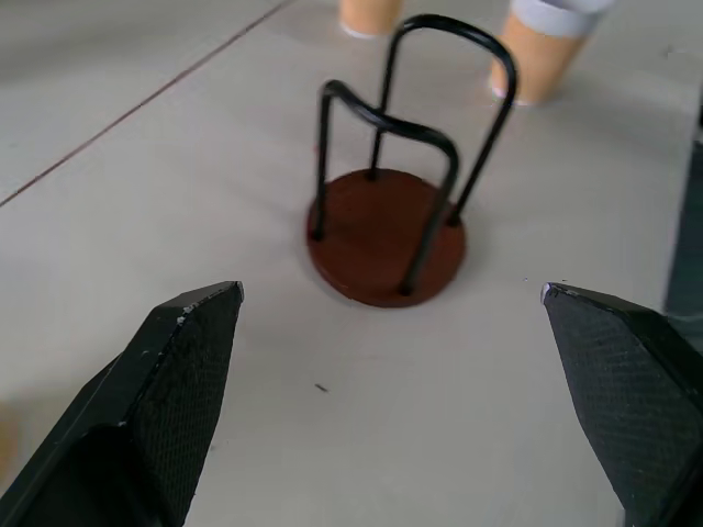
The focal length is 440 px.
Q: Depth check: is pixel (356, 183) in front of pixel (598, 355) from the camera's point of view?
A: No
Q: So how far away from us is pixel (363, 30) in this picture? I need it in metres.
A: 0.387 m from the camera.
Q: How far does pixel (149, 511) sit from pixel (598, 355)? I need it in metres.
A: Straight line: 0.079 m.
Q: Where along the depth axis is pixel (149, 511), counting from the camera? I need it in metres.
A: Close to 0.062 m.
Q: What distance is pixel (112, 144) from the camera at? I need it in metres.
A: Close to 0.301 m.
